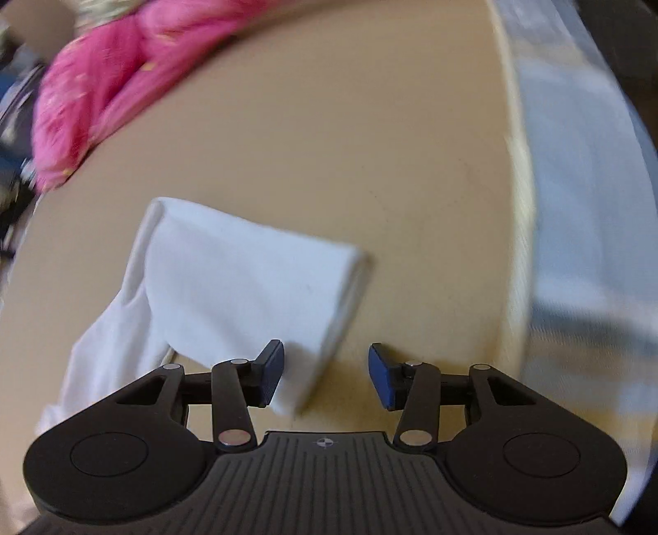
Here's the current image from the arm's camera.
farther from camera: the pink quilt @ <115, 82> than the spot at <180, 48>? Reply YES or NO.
YES
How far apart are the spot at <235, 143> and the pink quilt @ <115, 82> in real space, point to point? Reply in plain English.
Looks like 0.609 m.
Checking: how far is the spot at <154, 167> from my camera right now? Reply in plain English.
The camera is 0.353 m from the spot at <154, 167>.
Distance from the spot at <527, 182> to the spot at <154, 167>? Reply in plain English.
Roughly 0.420 m in a straight line.
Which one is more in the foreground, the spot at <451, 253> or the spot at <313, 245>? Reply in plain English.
Should be the spot at <451, 253>.
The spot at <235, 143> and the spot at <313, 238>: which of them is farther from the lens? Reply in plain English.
Looks like the spot at <235, 143>.
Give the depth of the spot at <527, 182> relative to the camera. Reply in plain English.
0.156 m from the camera.
